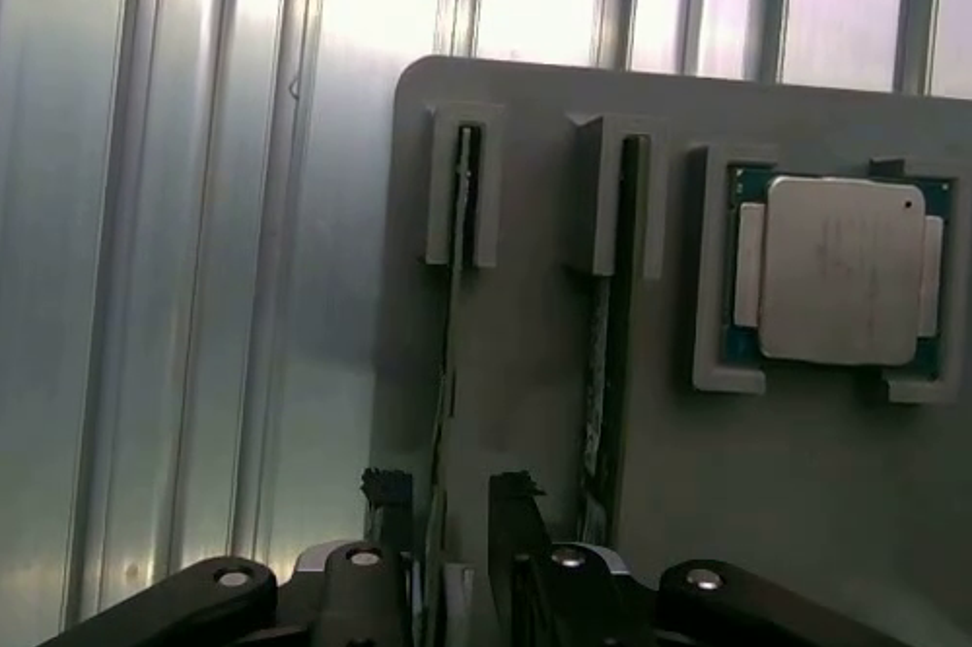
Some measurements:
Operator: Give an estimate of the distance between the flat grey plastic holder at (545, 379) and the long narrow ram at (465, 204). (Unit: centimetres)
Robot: 5.1 centimetres.
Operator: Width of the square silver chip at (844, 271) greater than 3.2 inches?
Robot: No.
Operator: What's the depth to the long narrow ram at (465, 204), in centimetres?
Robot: 16.6 centimetres.
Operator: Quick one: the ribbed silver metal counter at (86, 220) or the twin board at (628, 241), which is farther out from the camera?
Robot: The ribbed silver metal counter.
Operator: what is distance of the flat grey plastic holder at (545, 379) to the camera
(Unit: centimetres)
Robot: 18.6 centimetres.
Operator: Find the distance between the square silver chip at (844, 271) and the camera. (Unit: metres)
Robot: 0.176 metres.
